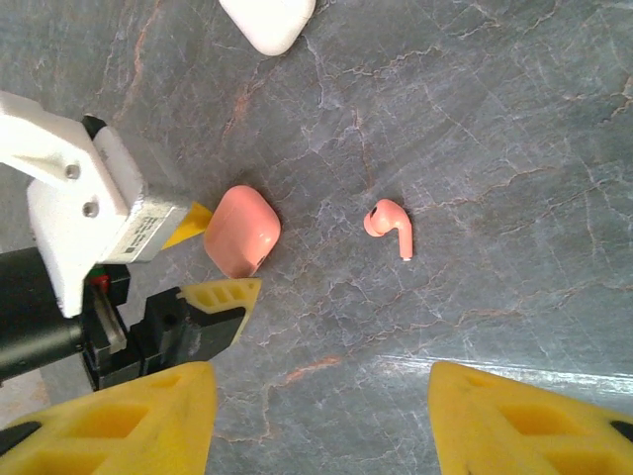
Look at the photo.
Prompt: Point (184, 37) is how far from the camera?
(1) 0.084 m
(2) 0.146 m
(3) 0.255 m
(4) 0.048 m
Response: 3

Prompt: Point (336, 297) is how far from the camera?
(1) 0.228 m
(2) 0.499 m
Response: 1

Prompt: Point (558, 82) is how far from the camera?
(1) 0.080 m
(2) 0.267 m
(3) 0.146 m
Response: 3

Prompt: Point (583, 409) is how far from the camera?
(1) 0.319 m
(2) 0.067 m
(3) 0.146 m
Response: 2

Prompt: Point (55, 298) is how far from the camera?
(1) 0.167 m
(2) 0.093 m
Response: 1

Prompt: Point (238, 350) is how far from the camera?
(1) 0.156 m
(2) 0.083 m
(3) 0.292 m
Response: 3

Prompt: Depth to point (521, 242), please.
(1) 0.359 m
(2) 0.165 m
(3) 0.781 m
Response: 2

